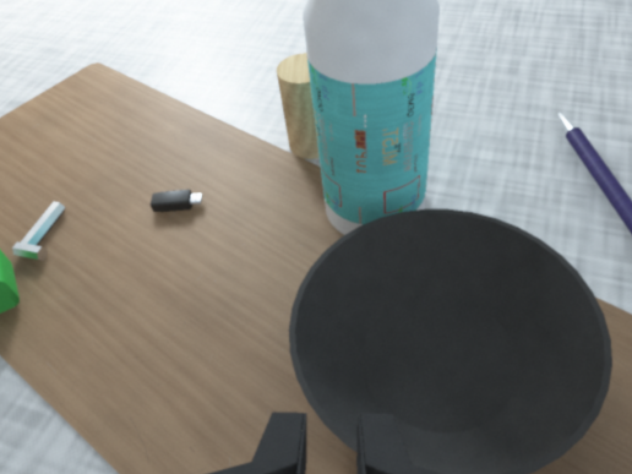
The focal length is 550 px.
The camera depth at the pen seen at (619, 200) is 0.322 m.
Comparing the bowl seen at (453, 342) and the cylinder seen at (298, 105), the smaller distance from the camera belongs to the bowl.
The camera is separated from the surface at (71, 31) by 0.540 m.
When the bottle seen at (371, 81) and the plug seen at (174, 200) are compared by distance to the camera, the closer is the bottle.
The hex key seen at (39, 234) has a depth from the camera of 0.354 m.
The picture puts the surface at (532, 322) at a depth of 0.271 m.
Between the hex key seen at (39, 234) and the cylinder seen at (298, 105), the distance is 0.182 m.
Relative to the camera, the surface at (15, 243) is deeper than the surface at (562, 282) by 0.097 m.
